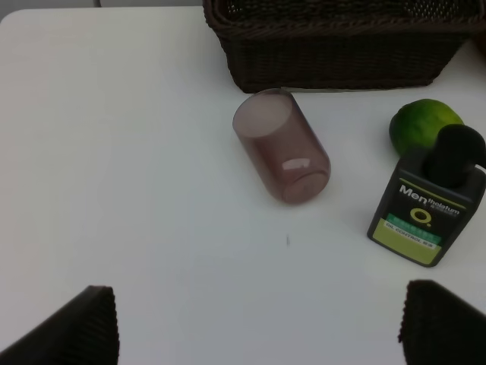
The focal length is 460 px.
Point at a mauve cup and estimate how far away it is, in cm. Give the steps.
Pixel: (282, 148)
Edges: (252, 96), (313, 198)
Size in the image = √((313 − 252)² + (198 − 96)²) = 119 px
Actual size ≈ 11.3 cm
Depth = focal length × actual size / size in the image = 460 × 11.3 / 119 = 43.7 cm
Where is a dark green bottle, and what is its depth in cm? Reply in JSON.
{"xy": [428, 201], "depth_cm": 33.9}
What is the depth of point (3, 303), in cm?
38.2
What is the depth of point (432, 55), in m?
0.490
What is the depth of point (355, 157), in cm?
48.0
